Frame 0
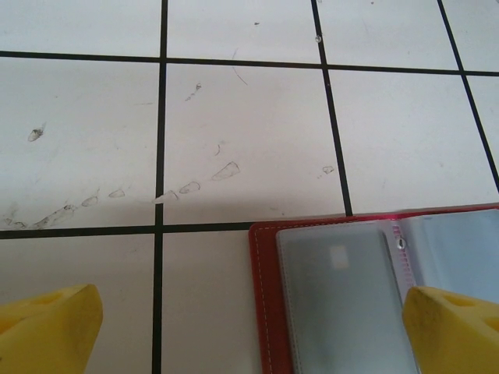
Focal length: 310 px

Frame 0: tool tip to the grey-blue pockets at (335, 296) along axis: 4 centimetres
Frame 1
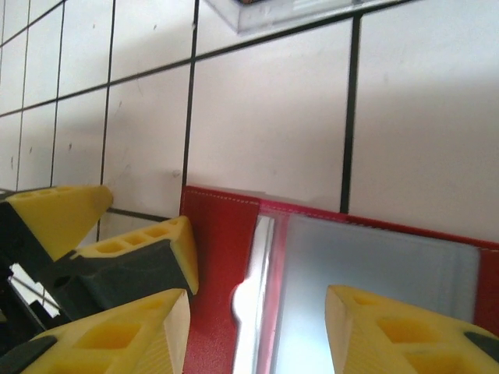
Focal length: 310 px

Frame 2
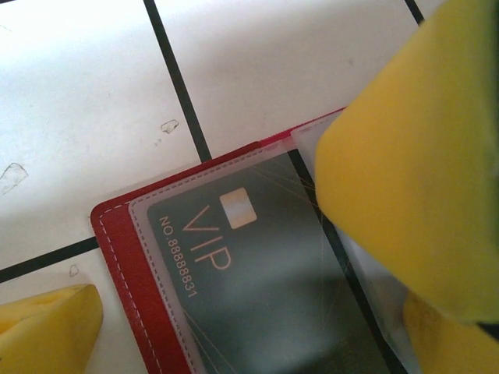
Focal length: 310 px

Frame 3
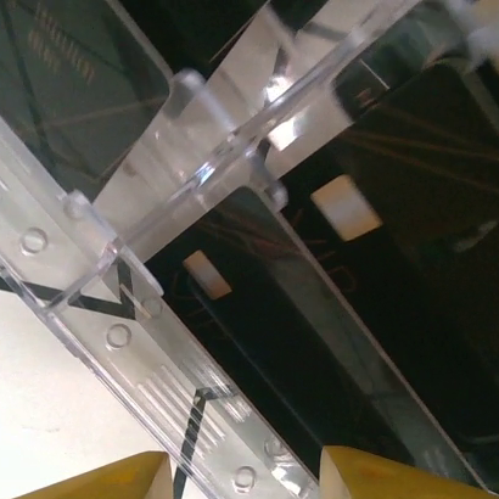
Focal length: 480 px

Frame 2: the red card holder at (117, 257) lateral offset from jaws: Left: 4 centimetres
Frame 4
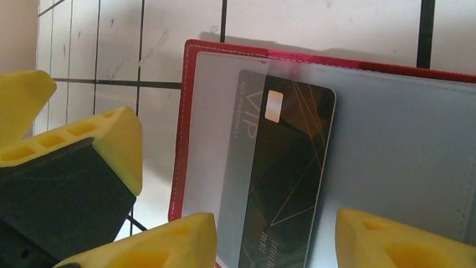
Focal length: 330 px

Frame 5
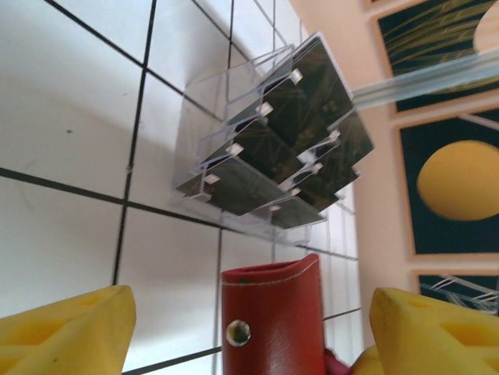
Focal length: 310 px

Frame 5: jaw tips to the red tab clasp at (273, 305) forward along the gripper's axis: 1 centimetre
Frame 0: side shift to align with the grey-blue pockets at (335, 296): Right: 4 centimetres
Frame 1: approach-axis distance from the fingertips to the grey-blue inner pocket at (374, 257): 3 centimetres
